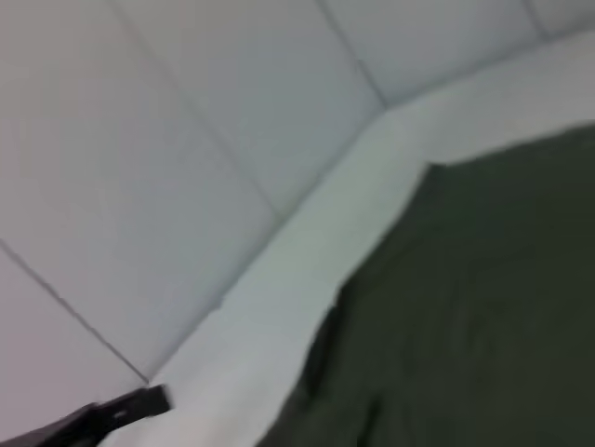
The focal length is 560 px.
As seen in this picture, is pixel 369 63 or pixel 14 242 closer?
pixel 14 242

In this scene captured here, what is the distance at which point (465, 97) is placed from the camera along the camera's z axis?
3.276ft

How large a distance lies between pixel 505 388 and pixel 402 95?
0.89 meters

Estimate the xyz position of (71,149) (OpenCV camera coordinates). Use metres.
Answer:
(-0.352, -0.116, 0.863)

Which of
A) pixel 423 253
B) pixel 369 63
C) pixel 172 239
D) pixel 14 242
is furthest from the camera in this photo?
pixel 369 63

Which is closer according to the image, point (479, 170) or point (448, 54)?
point (479, 170)

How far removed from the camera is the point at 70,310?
33.46 inches

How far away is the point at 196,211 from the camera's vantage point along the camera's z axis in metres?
0.98

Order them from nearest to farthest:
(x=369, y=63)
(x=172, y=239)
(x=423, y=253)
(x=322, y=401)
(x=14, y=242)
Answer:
(x=322, y=401)
(x=423, y=253)
(x=14, y=242)
(x=172, y=239)
(x=369, y=63)

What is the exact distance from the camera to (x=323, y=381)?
1.871ft

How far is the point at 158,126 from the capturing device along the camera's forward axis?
3.114ft

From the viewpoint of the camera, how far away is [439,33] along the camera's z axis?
3.457 feet

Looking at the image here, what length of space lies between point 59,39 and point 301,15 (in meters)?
0.48

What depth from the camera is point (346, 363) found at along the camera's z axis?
0.57m

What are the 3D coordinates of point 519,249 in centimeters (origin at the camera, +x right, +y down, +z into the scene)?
(20.6, 2.2, 54.0)

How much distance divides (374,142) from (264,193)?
0.25 metres

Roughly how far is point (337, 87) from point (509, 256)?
73.3cm

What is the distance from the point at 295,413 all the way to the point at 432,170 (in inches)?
16.26

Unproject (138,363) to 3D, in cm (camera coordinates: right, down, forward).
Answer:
(-26.2, 21.9, 90.1)

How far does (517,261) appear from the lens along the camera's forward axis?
528 millimetres

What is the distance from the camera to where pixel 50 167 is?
0.84m

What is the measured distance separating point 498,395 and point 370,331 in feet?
0.63

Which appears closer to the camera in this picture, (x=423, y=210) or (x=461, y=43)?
(x=423, y=210)
